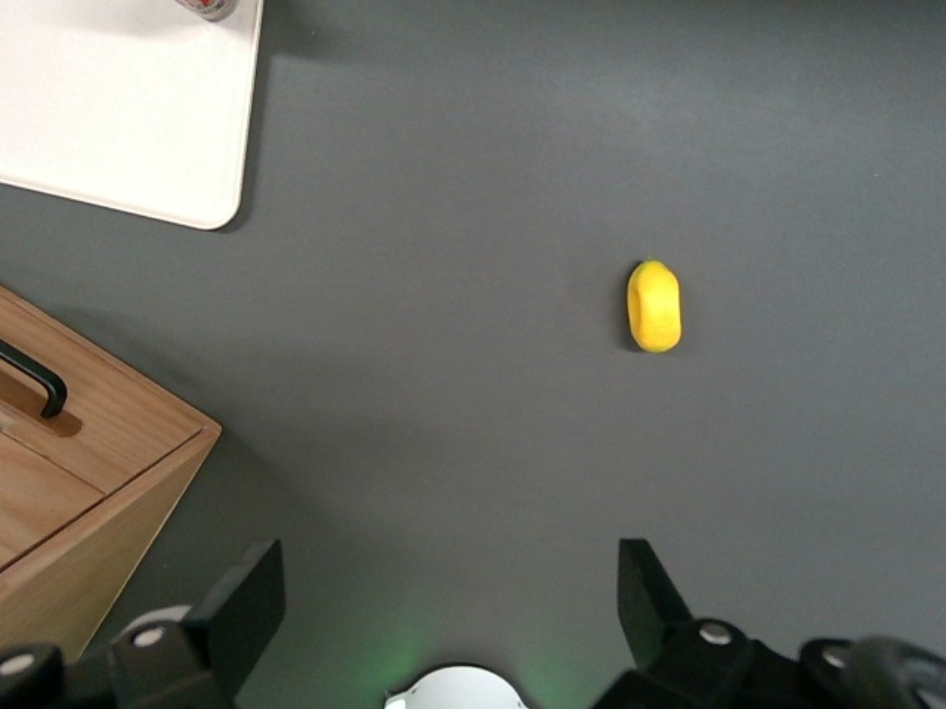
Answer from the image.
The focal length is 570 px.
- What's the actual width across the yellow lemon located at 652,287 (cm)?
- 4.5 centimetres
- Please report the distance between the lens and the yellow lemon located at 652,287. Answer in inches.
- 19.9 inches
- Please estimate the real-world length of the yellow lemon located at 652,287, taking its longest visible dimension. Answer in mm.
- 83 millimetres
